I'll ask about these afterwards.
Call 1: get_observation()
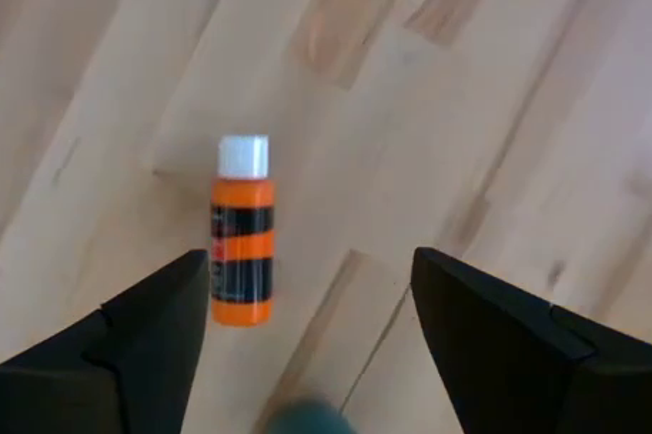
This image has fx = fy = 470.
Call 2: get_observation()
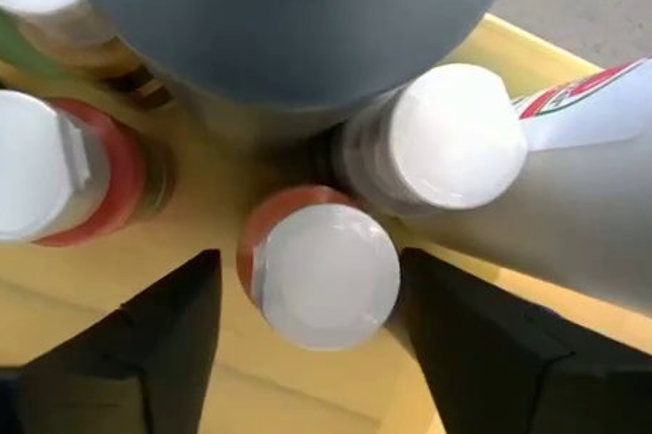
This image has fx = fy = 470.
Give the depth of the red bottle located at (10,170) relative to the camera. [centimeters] 7.8 cm
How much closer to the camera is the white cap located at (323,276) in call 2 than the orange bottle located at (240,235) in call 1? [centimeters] 15.5 cm
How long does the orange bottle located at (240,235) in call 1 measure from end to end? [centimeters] 9.8 cm
